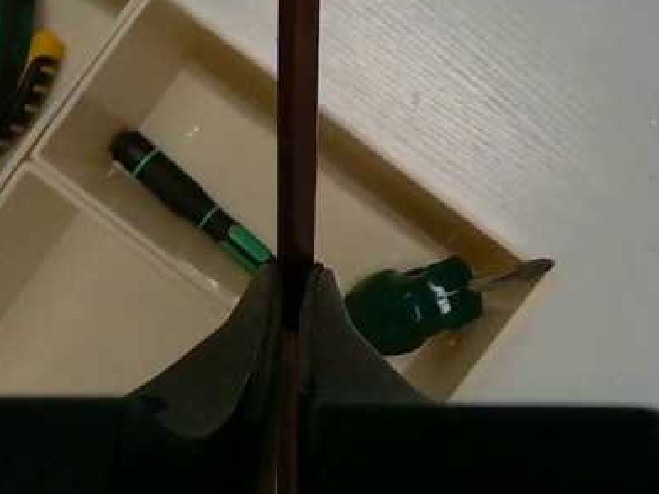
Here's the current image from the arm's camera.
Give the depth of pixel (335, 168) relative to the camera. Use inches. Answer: 11.3 inches
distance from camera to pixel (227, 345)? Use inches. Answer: 3.8 inches
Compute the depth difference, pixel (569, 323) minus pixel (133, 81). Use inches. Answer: 1.6 inches
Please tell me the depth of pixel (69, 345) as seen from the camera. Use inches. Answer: 11.7 inches
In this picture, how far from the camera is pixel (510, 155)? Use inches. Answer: 11.3 inches
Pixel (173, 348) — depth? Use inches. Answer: 11.6 inches
